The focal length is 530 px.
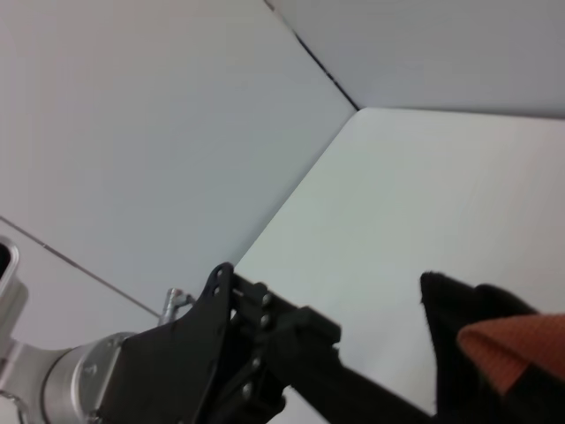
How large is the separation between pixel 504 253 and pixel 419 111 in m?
0.263

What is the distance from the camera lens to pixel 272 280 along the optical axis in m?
0.651

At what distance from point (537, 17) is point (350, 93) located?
34.2 cm

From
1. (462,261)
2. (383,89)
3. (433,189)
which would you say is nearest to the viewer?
(462,261)

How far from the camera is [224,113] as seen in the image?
27.15 inches

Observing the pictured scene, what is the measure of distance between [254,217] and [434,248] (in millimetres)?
310

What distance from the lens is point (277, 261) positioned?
0.671m

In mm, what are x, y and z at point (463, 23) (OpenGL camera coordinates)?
(152, 165, -469)

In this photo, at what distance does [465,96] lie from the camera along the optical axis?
22.29 inches

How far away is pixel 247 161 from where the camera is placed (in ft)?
2.371

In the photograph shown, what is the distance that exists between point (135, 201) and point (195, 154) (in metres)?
0.096

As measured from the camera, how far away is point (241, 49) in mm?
679

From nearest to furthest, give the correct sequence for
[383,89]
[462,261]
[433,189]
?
[462,261], [433,189], [383,89]

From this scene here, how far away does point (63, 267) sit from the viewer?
24.87 inches

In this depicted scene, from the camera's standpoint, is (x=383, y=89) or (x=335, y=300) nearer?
(x=335, y=300)

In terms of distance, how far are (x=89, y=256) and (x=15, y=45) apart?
0.245 m

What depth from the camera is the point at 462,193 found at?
1.708ft

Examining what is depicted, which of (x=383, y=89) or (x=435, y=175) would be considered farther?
(x=383, y=89)

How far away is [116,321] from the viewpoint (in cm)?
68.1

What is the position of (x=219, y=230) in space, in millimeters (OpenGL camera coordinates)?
(-94, -24, -726)

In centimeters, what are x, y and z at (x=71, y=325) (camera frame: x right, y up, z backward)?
(-26.3, -13.6, -65.3)

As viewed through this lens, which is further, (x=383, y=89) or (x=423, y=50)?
(x=383, y=89)

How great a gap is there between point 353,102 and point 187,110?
0.246 meters
